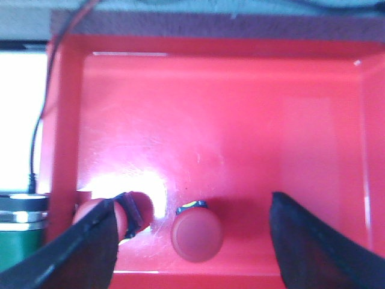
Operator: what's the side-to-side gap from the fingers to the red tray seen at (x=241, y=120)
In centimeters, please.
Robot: right by 4.7 cm
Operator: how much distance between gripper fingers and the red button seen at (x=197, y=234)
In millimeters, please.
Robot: 101 mm
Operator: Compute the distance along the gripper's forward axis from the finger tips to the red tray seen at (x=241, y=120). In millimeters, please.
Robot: 190 mm
